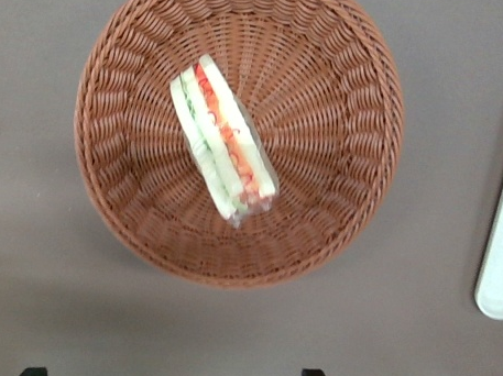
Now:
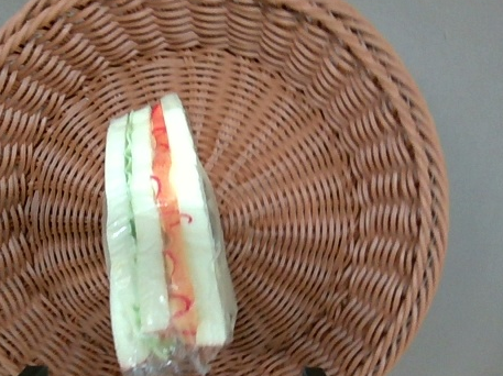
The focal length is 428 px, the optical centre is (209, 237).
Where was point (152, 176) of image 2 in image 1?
[209, 111]
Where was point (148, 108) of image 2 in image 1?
[191, 68]
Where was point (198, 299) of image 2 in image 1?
[255, 172]
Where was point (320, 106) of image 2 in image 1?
[303, 32]
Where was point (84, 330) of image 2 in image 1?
[184, 223]
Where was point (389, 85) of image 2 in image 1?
[341, 11]
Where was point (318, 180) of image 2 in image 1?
[313, 84]
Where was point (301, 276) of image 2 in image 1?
[316, 152]
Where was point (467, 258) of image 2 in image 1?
[431, 110]
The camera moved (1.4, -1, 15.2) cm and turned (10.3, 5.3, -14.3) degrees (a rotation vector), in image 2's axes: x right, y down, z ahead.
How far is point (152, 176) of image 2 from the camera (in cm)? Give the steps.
Same point in image 1: (209, 111)
Lens distortion: small
Without the rotation = (209, 111) rotated by (-10.3, -5.3, 14.3) degrees = (191, 189)
Disparity in x = 191 - 152 = 39 px
Pixels from centre = 191 - 209 = -18 px
Depth = (focal length * move right - pixels from centre * move ahead) / disparity = (428 * 1.4 - (-18) * 15.2) / 39 = (599.2 - (-273.6)) / 39 = 872.8 / 39 = 22.4 cm
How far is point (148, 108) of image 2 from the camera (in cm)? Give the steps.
Same point in image 1: (191, 68)
Lens distortion: small
Without the rotation = (191, 68) rotated by (-10.3, -5.3, 14.3) degrees = (185, 147)
Disparity in y = 147 - 108 = 39 px
Pixels from centre = 147 - 237 = -90 px
Depth = (focal length * move down - pixels from centre * move ahead) / disparity = (428 * (-1) - (-90) * 15.2) / 39 = (-428 - (-1368)) / 39 = 940 / 39 = 24.1 cm
